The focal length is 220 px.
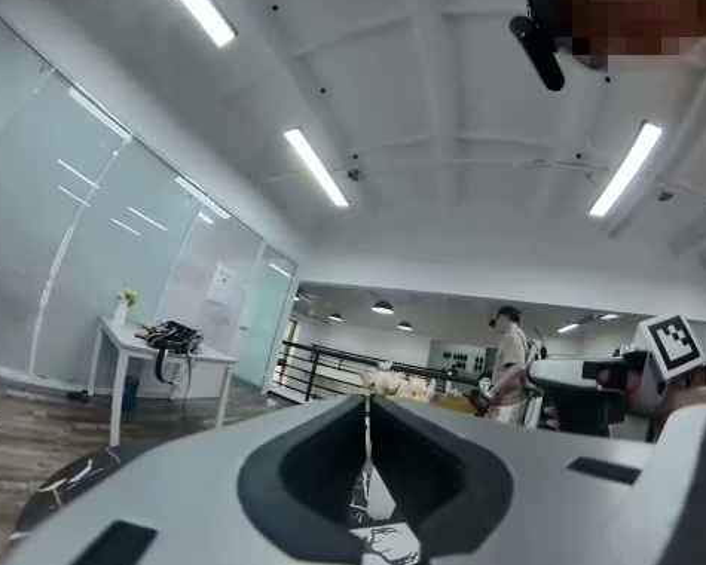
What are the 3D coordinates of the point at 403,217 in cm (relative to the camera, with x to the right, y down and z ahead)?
(88.9, -115.2, 381.8)

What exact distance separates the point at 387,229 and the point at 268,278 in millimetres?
2173

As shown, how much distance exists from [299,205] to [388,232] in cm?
167.8

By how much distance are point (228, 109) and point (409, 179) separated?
2769 millimetres

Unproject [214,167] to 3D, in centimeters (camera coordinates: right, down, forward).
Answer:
(-173.2, -143.9, 238.9)

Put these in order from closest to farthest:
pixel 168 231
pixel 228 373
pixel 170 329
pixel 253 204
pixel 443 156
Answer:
pixel 170 329 < pixel 228 373 < pixel 168 231 < pixel 443 156 < pixel 253 204

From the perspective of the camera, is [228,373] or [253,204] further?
[253,204]

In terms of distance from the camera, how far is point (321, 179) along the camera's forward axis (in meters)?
2.484

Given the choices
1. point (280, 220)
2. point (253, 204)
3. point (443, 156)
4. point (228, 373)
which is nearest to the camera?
point (228, 373)

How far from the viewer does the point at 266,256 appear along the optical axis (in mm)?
3374

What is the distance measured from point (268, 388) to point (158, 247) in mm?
2737

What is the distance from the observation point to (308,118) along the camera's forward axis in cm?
239.9

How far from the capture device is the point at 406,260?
11.497 ft

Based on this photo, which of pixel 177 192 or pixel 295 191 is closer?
pixel 177 192

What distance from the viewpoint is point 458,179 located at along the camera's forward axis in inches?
117.51

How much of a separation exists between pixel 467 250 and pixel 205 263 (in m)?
3.634

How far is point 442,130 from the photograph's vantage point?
230.4 centimetres

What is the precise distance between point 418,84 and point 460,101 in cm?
52.0

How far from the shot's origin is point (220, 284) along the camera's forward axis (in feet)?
8.787

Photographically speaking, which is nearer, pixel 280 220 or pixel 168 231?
pixel 168 231

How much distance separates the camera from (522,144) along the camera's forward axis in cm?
213.0

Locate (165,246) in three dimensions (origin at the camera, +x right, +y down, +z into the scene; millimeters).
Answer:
(-1995, -393, 1991)

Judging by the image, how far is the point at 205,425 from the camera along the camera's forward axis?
1763 mm
